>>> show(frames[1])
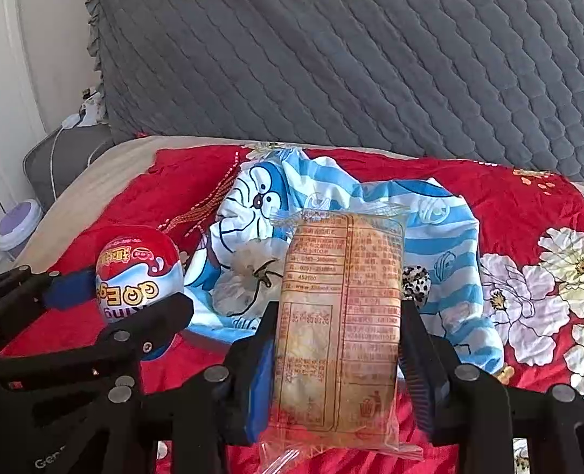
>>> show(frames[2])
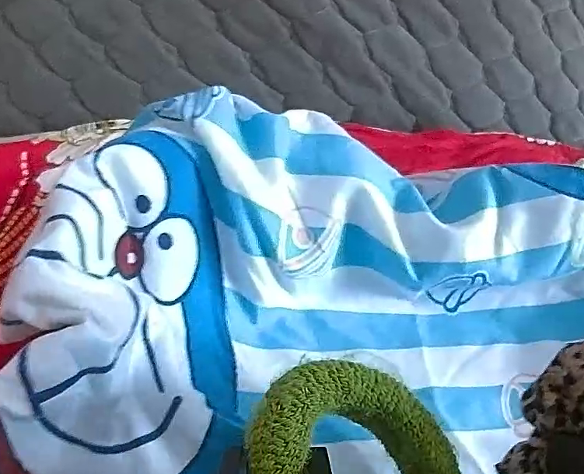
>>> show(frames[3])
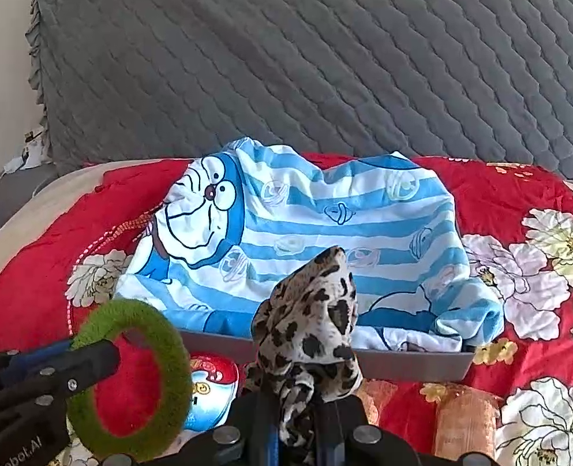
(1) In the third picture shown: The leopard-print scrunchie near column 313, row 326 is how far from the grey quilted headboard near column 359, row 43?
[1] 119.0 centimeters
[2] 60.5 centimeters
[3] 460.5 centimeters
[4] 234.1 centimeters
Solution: [2]
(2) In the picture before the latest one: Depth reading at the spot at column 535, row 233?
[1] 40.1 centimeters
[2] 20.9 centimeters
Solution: [2]
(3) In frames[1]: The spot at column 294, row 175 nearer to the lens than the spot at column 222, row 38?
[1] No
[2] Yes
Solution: [2]
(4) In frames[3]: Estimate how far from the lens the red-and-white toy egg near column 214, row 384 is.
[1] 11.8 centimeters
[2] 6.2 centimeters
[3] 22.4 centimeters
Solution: [3]
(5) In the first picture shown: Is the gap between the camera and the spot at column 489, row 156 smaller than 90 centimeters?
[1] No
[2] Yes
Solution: [2]
